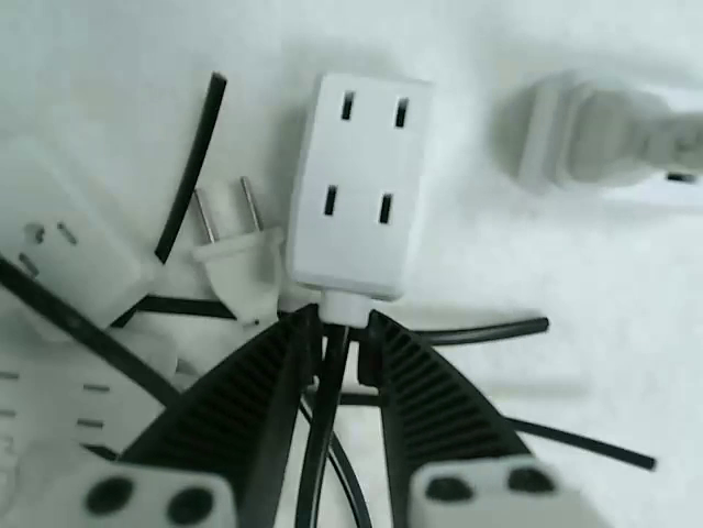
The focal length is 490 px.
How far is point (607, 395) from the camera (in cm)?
15.0
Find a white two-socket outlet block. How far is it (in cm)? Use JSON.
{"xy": [64, 231], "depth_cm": 12.1}
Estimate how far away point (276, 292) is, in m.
0.14
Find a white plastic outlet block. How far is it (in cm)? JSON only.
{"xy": [355, 213], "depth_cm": 11.4}
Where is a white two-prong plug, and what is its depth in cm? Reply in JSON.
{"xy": [243, 264], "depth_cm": 13.5}
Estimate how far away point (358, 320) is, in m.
0.12
